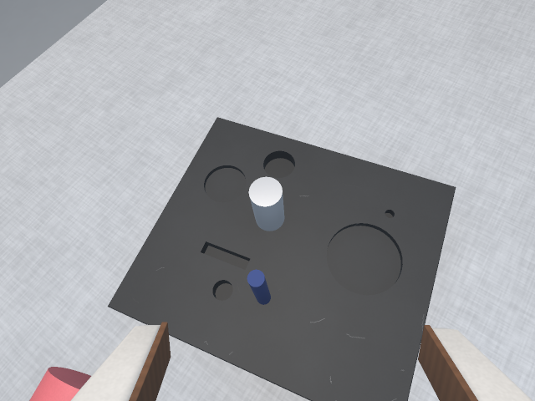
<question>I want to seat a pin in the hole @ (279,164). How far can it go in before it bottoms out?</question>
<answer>0.9 cm.</answer>
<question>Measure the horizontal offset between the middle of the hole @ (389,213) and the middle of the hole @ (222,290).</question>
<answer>10.9 cm.</answer>
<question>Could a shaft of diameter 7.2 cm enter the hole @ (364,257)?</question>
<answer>No.</answer>
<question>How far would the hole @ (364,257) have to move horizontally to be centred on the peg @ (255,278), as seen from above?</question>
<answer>6.2 cm.</answer>
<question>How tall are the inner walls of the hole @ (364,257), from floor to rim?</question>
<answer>0.4 cm.</answer>
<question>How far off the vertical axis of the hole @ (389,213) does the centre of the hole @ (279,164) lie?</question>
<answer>7.7 cm.</answer>
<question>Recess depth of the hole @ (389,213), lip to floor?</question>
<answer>0.5 cm.</answer>
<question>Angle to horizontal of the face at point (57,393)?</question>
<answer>4 degrees.</answer>
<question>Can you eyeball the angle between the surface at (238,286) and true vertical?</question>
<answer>90 degrees.</answer>
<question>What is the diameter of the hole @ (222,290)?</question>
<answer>1.2 cm.</answer>
